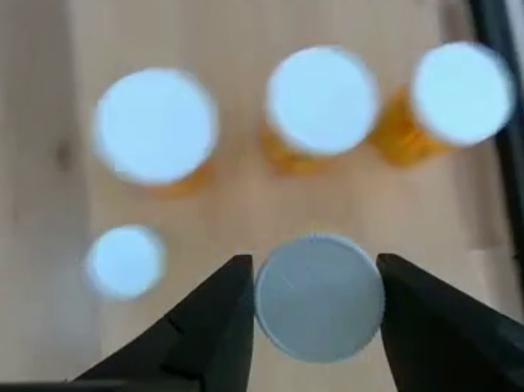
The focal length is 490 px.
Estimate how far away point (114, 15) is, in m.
0.258
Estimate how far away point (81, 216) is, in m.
0.281
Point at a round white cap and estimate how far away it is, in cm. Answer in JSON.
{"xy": [463, 84], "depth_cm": 20.8}
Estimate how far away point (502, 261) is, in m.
0.317
